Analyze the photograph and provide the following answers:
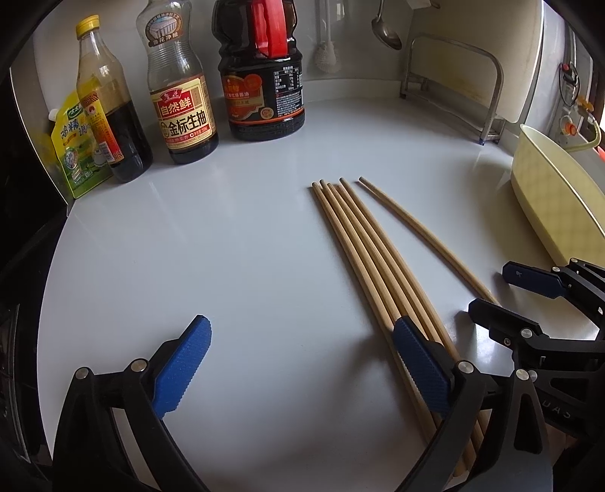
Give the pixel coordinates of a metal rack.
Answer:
[498,89]

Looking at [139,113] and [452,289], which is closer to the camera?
[452,289]

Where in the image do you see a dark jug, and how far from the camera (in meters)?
(264, 76), 0.190 meters

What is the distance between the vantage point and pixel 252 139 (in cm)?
25.5

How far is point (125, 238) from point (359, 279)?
21.0 cm

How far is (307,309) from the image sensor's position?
0.133 m

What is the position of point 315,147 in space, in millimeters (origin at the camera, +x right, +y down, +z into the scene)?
(14, -118, 242)

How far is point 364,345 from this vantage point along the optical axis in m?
0.119

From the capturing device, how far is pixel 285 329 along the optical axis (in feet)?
0.416

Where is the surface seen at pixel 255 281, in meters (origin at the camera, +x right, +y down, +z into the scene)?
(-0.030, 0.019, 0.146)

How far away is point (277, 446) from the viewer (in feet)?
0.286

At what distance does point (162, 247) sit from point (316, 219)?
0.128 m

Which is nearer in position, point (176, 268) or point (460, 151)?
point (176, 268)

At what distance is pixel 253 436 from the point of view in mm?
91

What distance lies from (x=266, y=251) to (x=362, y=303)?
0.238ft

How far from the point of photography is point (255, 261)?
15.4 cm

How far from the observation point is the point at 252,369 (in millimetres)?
113

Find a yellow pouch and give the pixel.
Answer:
(72, 148)

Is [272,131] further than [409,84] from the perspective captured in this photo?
No

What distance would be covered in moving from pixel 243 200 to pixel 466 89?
0.413 metres
